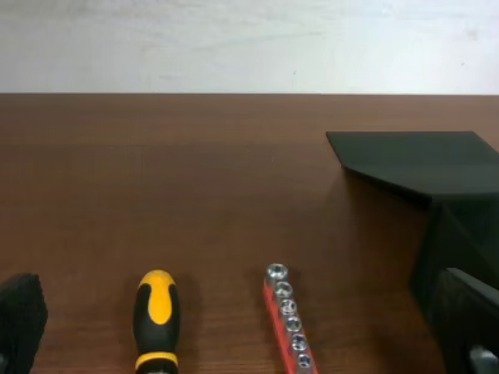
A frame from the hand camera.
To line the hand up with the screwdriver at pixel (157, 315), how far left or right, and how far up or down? Shift it 51 mm to the left and 130 mm down.
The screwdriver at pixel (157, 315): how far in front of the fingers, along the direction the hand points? Estimated 109 mm.
